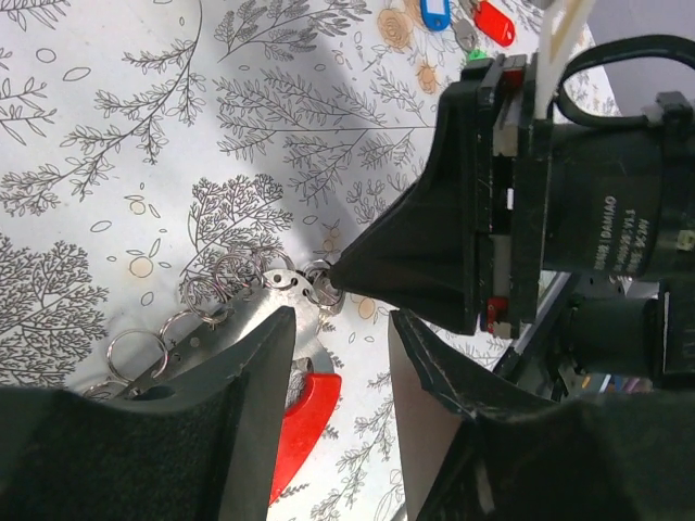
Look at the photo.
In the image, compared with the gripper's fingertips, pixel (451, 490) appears lower.
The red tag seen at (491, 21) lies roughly 310 millimeters from the fingertips.
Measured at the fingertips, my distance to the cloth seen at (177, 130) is 120 millimeters.
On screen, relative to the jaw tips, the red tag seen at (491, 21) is higher.
